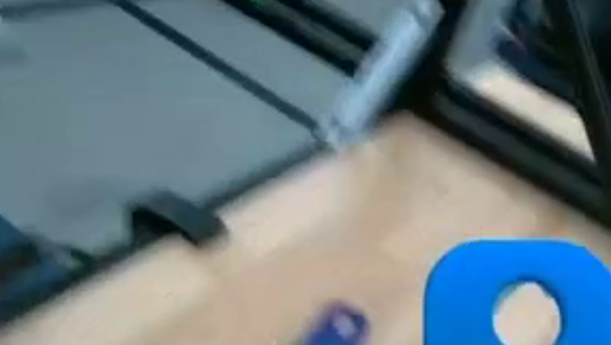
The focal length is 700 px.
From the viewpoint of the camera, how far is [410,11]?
616 millimetres

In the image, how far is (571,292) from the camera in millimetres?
95

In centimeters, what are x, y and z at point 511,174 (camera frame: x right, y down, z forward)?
(18.7, 0.1, 61.7)

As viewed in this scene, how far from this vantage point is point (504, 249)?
0.100 m

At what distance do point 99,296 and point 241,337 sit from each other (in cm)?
8.2

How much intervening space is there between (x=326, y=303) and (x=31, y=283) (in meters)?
0.166

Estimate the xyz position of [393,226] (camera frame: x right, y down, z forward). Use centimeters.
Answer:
(6.7, 4.0, 52.5)

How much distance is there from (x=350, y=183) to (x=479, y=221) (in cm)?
10.8

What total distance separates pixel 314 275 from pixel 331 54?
0.308 m

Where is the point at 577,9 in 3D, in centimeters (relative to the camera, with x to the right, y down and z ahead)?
(21.1, -12.8, 52.8)

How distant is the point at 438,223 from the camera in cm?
53.7

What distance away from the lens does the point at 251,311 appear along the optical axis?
16.84 inches

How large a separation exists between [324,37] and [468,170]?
205mm

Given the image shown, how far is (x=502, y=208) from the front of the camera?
0.571 meters

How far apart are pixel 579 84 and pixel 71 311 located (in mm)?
400

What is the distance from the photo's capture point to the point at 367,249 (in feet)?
1.622

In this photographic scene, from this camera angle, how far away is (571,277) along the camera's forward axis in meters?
0.096

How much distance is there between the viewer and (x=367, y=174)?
0.578 meters
